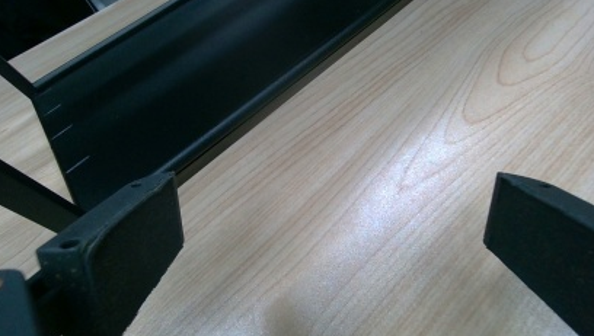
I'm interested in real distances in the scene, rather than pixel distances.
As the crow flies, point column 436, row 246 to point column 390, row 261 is 2.4cm.
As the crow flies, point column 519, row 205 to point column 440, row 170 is 11.0cm.
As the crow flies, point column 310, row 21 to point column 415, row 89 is 13.9cm.
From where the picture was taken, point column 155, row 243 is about 7.9cm away.
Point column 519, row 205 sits 8.3cm from the camera.
